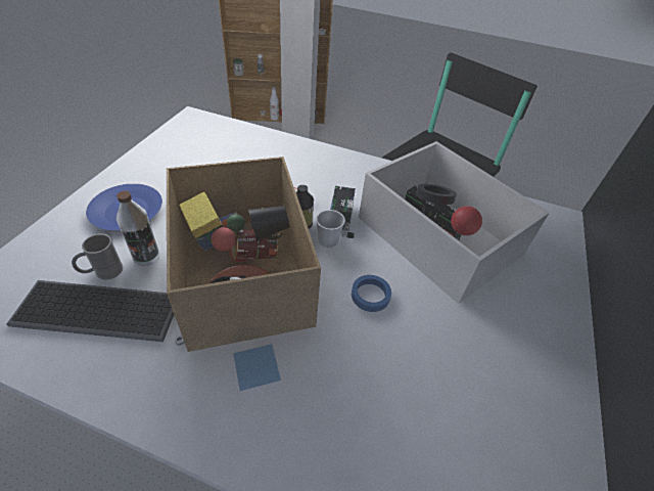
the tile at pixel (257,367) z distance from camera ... 91.0 centimeters
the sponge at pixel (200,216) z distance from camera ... 97.7 centimeters
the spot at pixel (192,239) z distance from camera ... 116.7 centimeters
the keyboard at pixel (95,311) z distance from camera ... 97.0 centimeters
